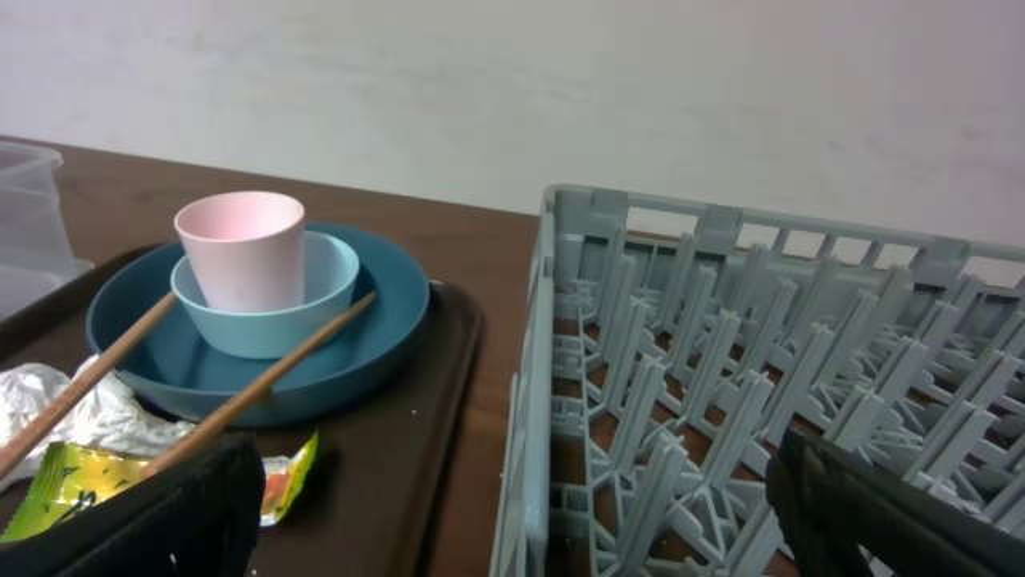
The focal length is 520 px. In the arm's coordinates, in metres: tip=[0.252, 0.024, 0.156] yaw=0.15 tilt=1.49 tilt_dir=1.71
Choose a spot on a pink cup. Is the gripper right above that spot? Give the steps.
Pink cup: at (241, 226)
Spot straight below the gripper: below the image
Offset right in the image ≈ -0.174 m
Offset up in the image ≈ 0.256 m
Image right, in the arm's axes = (cos(yaw), sin(yaw)) = (cos(0.15), sin(0.15)) = (0.989, 0.149)
Image up, in the arm's axes = (-sin(yaw), cos(yaw)) = (-0.149, 0.989)
Move = offset right × image right + offset up × image up = -0.174 × (0.989, 0.149) + 0.256 × (-0.149, 0.989) = (-0.210, 0.227) m
New position = tip + move = (0.252, 0.024) + (-0.210, 0.227) = (0.042, 0.251) m
Distance to move = √((-0.210)² + 0.227²) = 0.309 m
Lined up (within 0.02 m)? 0.309 ≥ 0.02, so no
